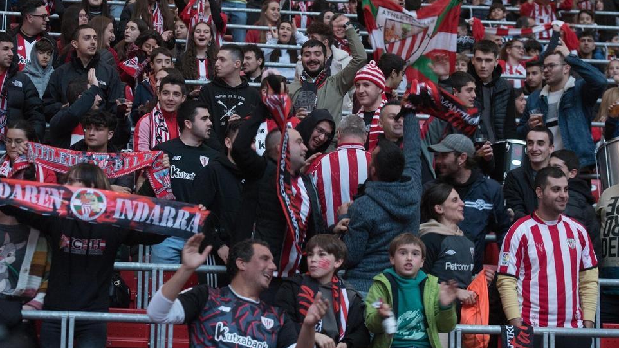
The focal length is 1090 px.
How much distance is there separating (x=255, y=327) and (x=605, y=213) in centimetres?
350

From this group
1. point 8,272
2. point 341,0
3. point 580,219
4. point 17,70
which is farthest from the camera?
point 341,0

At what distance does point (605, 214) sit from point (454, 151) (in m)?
1.27

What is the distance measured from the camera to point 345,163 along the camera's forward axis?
801cm

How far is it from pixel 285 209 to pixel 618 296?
9.23 feet

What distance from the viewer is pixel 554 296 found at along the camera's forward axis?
7659 mm

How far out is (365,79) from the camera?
30.3 ft

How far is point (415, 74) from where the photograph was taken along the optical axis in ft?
39.5

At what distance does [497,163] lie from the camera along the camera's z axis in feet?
32.1

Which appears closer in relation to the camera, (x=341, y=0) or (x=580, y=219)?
(x=580, y=219)

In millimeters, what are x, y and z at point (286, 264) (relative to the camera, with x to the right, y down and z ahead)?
(-154, 591, 7179)

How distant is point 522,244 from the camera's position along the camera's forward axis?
7810mm

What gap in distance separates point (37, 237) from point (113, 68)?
3.89 meters

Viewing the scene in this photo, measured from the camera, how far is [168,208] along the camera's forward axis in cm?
671

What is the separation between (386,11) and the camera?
12.4 meters

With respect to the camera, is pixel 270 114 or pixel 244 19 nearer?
pixel 270 114

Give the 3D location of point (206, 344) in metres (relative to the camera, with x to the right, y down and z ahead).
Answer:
(-0.59, 0.98, 6.29)

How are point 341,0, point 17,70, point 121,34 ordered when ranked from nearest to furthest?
1. point 17,70
2. point 121,34
3. point 341,0

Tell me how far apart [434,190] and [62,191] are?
9.08 feet

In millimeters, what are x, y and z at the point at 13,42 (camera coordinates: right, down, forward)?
(-3004, -1337, 10988)

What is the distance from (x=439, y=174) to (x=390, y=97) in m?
1.76

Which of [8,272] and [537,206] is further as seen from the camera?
[537,206]

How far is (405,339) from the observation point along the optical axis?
271 inches
